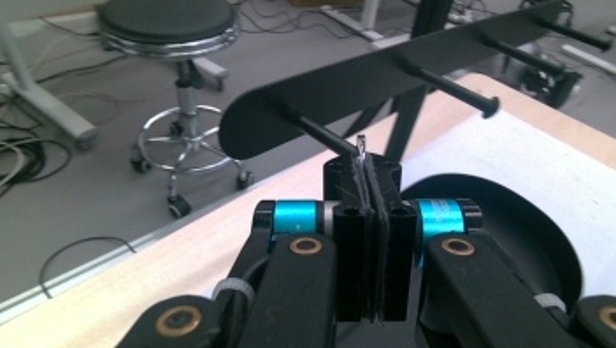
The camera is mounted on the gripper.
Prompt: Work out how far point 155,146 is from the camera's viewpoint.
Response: 1.34 m

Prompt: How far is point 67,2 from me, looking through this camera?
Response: 1.37 m

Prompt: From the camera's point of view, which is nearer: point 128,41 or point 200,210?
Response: point 128,41

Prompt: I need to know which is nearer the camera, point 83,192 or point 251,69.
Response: point 83,192

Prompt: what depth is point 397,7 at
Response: 2.58 m

